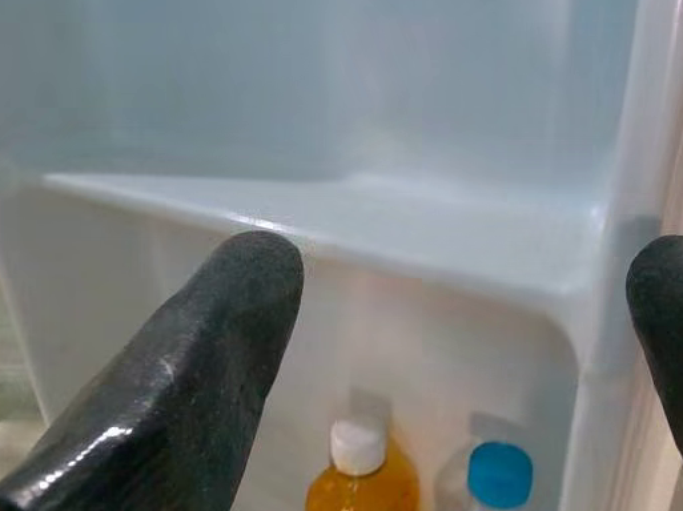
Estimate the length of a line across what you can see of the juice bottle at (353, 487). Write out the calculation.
Real size ≈ 5.6 cm
Endpoints: (309, 487), (418, 487)
Apparent size = 418 - 309 = 109 px
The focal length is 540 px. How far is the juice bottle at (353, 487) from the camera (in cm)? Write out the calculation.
Distance from the camera = focal length * real size / apparent size = 540 * 5.6 / 109 = 27.7 cm
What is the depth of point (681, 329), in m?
0.083
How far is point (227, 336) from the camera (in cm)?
6.9
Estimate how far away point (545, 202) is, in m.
0.201
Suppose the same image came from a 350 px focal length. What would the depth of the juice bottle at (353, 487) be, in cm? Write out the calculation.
Distance from the camera = focal length * real size / apparent size = 350 * 5.6 / 109 = 18.0 cm
